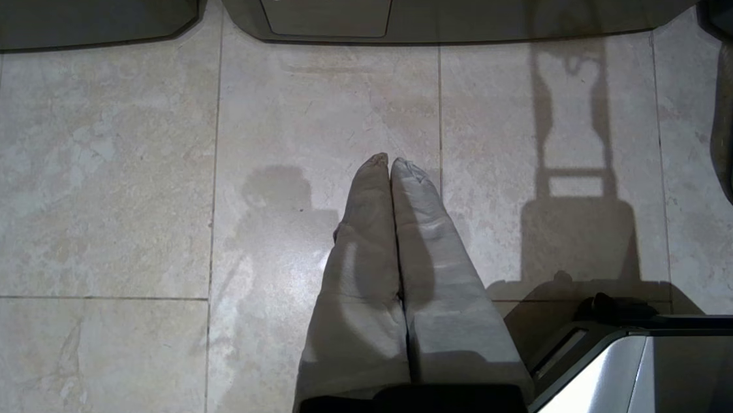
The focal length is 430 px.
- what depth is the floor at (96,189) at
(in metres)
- 0.619 metres
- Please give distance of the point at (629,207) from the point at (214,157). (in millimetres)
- 618 millimetres
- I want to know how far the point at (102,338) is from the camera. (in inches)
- 24.0 inches
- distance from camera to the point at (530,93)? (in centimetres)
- 65.7 centimetres
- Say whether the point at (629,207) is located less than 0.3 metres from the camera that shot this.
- No
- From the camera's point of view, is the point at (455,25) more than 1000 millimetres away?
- No
